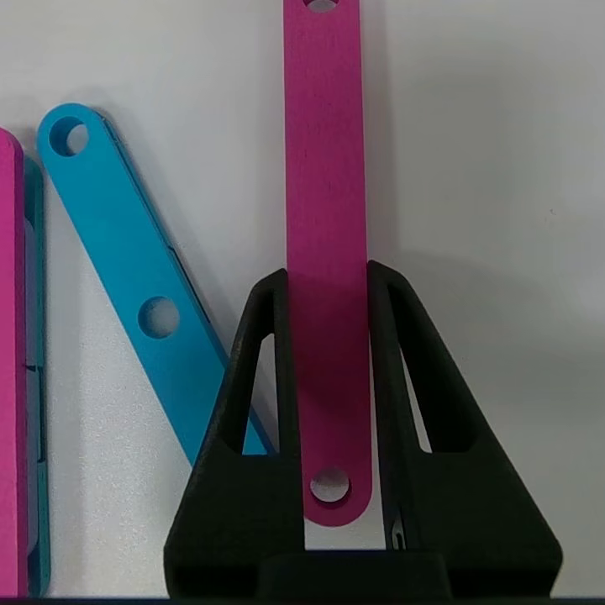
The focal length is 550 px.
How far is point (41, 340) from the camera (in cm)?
13.8
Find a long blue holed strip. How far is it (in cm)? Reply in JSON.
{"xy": [92, 173], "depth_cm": 13.3}
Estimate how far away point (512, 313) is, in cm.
12.4
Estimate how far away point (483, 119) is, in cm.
12.8
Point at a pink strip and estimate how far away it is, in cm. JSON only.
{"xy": [323, 68], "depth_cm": 12.6}
